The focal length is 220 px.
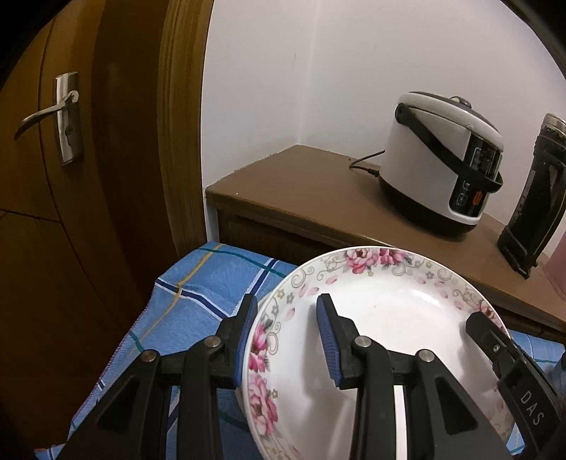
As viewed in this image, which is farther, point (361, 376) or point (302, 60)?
point (302, 60)

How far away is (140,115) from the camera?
0.17 m

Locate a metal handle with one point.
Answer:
[53, 110]

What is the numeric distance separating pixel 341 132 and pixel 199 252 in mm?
495

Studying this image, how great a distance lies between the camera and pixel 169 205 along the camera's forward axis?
0.762 ft

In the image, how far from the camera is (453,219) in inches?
9.54

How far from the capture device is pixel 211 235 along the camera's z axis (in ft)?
1.12

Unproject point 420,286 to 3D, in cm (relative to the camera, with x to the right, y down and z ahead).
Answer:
(10.5, 3.3, 14.3)

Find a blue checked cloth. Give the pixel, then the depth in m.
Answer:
(198, 304), 0.191 m

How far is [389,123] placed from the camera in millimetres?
468

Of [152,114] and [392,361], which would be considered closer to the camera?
[392,361]

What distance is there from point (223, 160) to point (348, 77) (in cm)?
43.1

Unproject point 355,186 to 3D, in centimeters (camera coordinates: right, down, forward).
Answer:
(13.0, -10.4, 37.4)

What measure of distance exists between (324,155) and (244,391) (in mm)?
549

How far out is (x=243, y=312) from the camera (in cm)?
9.9

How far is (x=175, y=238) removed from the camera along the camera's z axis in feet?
0.86

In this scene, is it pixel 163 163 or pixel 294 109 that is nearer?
pixel 163 163

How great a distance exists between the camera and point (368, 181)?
1.344 ft

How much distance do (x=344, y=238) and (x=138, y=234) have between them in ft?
1.03
